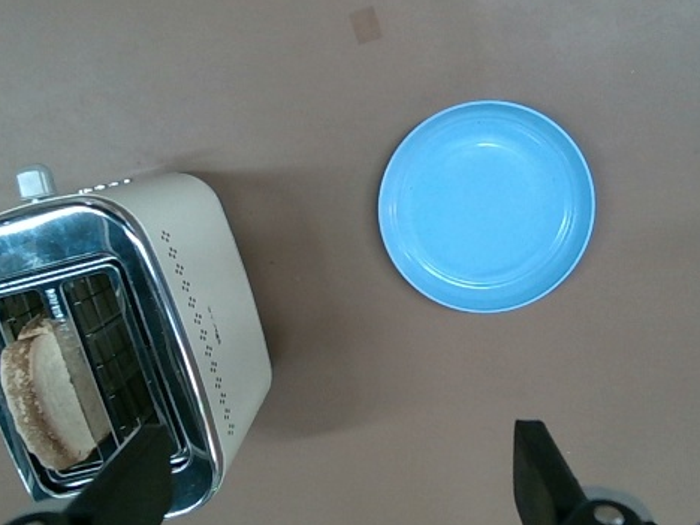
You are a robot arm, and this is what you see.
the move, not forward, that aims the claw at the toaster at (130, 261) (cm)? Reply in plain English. Needs 16.1 centimeters to the left and 1.1 centimeters up to point at the toaster.
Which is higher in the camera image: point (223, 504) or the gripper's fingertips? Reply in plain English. In the camera image, the gripper's fingertips appear higher than point (223, 504).
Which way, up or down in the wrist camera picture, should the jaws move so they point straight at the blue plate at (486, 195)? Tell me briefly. Up, in the camera frame.
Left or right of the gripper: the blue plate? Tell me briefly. Right for the blue plate.
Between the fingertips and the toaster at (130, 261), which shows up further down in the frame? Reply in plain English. The fingertips are further down in the frame.
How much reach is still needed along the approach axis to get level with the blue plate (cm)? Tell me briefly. About 39.2 centimeters, forward only.
